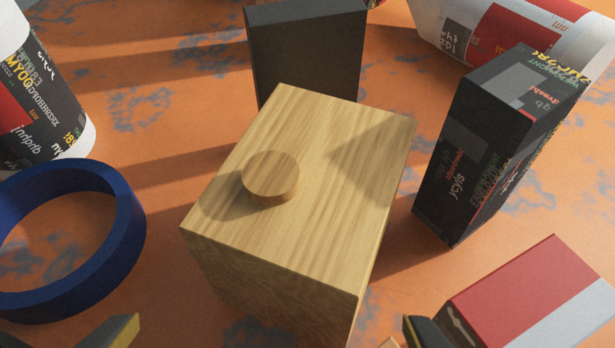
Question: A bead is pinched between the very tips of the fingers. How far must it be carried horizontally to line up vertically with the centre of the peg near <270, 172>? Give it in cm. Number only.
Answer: 6.0

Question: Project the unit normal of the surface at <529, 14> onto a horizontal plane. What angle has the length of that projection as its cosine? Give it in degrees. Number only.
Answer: 58

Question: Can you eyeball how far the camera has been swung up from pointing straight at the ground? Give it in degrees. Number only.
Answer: 37

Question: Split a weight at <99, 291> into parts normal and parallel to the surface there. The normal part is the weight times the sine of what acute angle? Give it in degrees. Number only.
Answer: 0

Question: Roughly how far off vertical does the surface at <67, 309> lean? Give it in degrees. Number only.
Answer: 0

